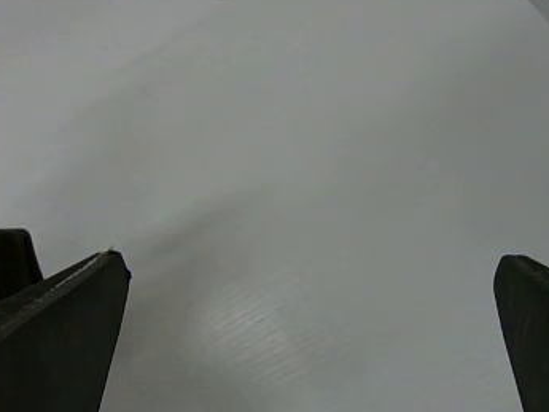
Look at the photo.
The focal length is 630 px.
Input: depth of point [358, 108]
Measure in millimetres.
Output: 402
Input: Point [424, 128] — depth? Measure in millimetres.
Output: 385
Input: what depth is point [228, 29] at
Measure in millimetres.
Output: 455
Input: How far is point [242, 120] from where the picture was taken? Measure in millimetres.
Output: 424
